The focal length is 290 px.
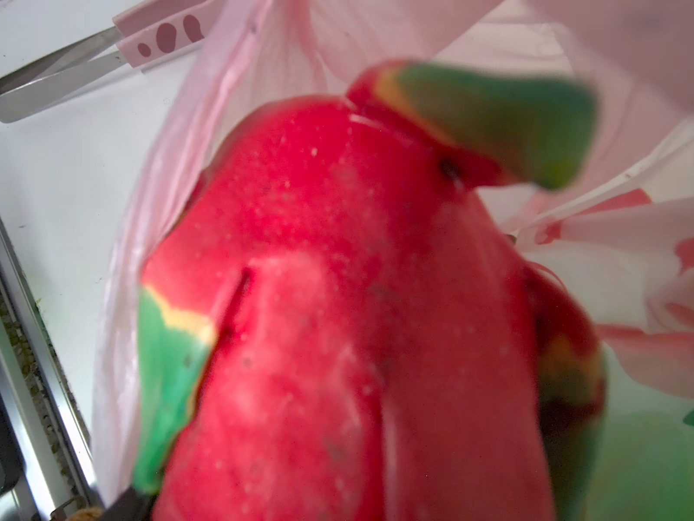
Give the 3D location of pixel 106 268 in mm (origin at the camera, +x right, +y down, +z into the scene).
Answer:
(-175, 6, 199)

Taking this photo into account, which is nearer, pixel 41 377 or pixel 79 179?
pixel 41 377

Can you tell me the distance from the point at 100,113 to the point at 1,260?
0.125m

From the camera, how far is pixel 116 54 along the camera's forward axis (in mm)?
216

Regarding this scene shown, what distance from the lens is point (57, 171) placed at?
0.207 m

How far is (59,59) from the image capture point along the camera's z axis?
208 millimetres

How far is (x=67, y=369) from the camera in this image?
18.4 centimetres

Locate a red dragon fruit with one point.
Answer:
(338, 293)

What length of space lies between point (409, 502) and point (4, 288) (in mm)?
296

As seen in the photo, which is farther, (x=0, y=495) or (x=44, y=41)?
(x=44, y=41)

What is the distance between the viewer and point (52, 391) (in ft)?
0.608

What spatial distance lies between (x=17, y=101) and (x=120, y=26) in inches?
3.78

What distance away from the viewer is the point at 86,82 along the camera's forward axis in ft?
0.720

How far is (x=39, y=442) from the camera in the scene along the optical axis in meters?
0.175

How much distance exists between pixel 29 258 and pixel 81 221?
0.136 ft

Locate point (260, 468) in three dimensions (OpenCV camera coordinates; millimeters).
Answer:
(-13, 30, 44)

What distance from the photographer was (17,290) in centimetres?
19.1

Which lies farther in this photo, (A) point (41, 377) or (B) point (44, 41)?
(B) point (44, 41)
